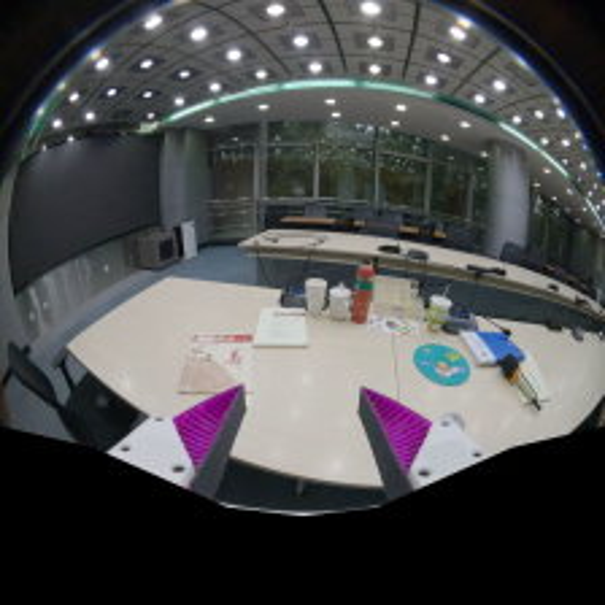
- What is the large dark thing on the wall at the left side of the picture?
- A big dark screen
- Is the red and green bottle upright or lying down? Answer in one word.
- Upright
- How far from the camera would you say the pale table at (298, 379) is? Reply in plain English.
- I'd estimate 0.63 m.
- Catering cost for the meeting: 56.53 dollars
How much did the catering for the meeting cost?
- The catering for the meeting cost 56.53 dollars.
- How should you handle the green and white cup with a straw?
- Grip it gently around the middle and keep it level so that nothing inside spills.
